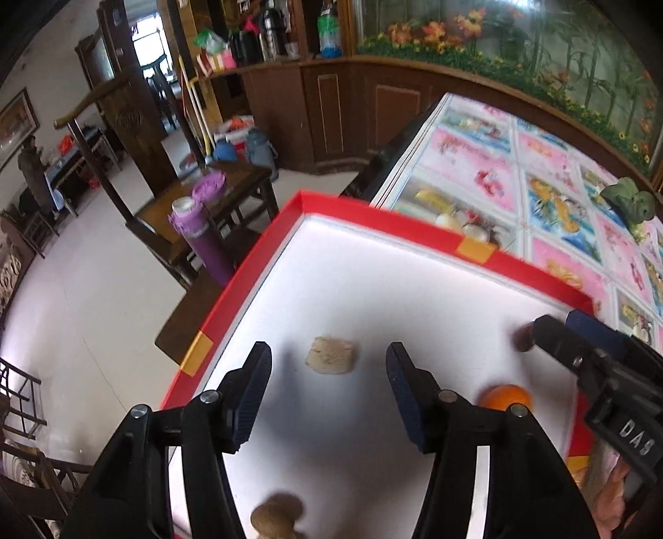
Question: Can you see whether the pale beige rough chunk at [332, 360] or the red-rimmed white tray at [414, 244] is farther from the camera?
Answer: The red-rimmed white tray is the more distant one.

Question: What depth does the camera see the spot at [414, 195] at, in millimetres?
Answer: It's 219 mm away.

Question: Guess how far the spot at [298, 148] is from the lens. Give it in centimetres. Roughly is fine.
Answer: It's roughly 137 cm from the lens.

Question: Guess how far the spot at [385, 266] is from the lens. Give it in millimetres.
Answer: Approximately 174 mm.

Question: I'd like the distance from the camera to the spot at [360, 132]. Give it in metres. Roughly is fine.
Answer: Maybe 1.27 m.

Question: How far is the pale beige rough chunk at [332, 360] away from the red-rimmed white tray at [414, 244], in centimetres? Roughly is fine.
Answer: Somewhere around 10 cm.

